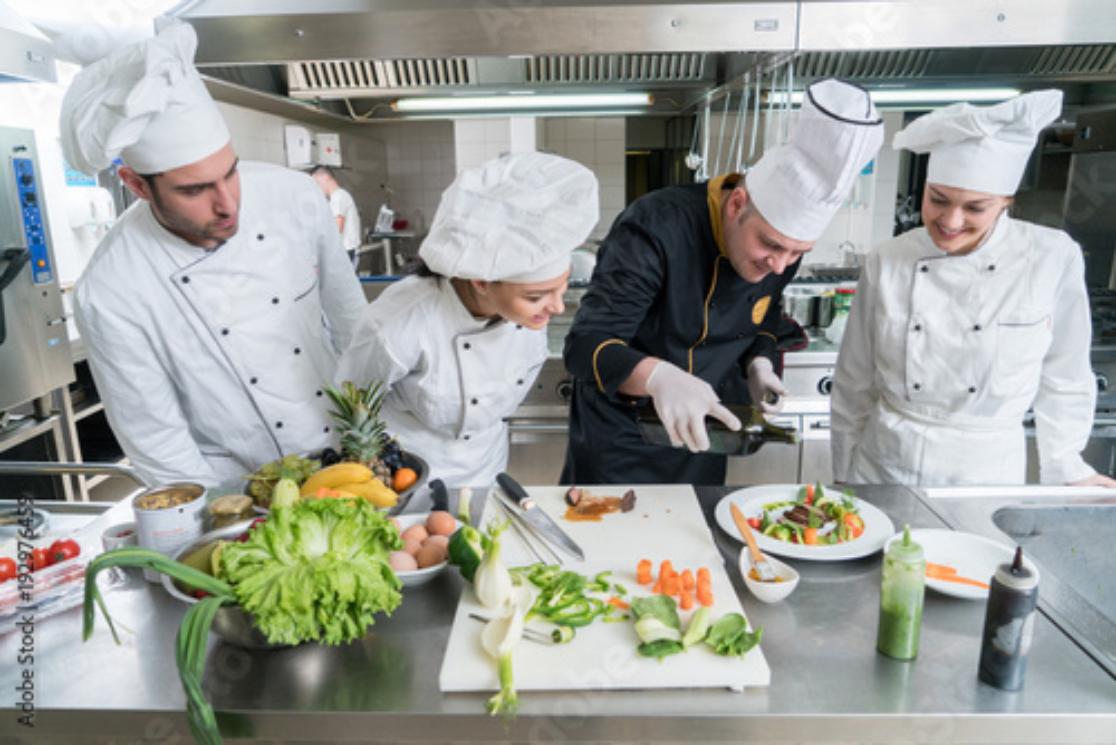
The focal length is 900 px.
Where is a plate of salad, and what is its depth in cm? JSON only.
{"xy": [809, 520], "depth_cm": 152.7}
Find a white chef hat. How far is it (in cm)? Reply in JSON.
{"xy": [512, 219], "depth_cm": 170.1}
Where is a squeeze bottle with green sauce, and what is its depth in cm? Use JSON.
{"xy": [902, 598], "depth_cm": 119.9}
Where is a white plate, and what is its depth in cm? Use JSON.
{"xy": [813, 554], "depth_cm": 145.5}
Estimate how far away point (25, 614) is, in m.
1.33
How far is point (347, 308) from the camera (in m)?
2.38
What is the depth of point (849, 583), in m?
1.42
